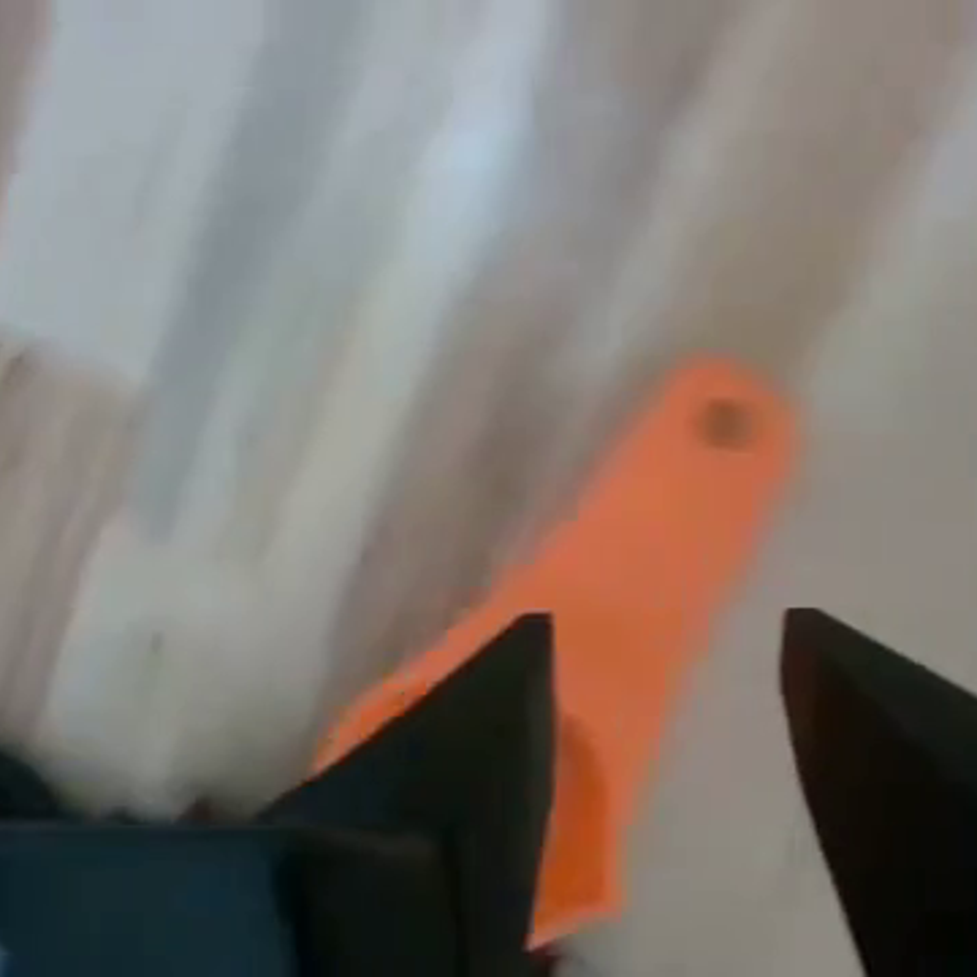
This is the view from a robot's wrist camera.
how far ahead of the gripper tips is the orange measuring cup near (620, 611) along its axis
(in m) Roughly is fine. 0.06 meters forward.
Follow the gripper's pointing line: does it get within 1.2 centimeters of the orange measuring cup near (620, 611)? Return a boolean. false
